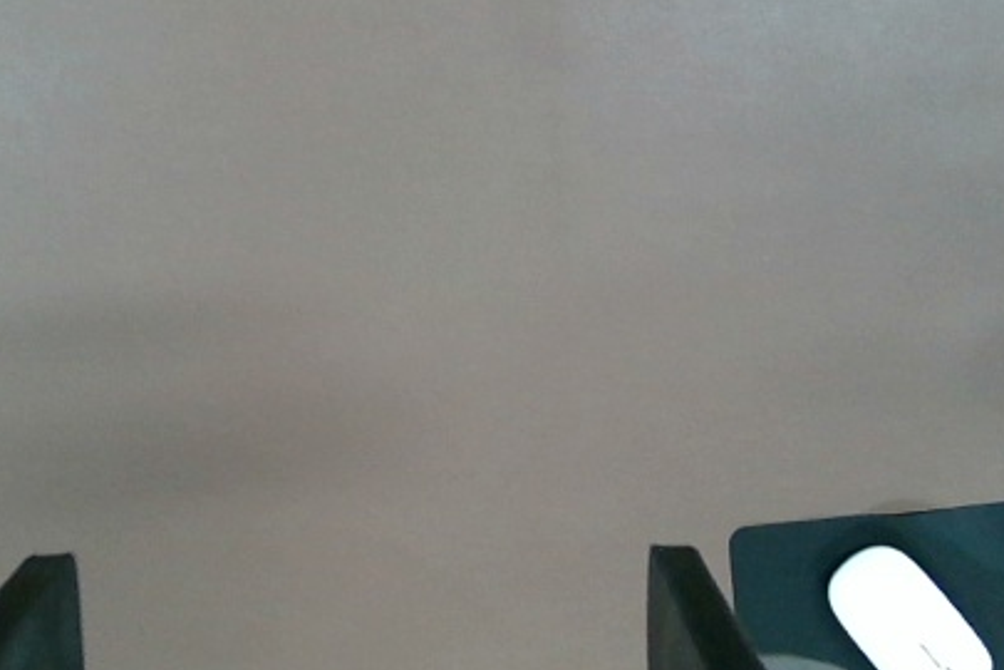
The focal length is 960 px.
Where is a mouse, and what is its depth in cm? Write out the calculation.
Location: (911, 631)
Endpoints: (869, 661), (944, 597)
Size in pixels = √((944 - 869)² + (661 - 597)²) = 99 px
True size ≈ 5.8 cm
Distance = focal length × true size / size in pixels = 960 × 5.8 / 99 = 56.2 cm
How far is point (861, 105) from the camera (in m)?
0.548
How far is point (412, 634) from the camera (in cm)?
58.2
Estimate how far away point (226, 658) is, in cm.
58.5
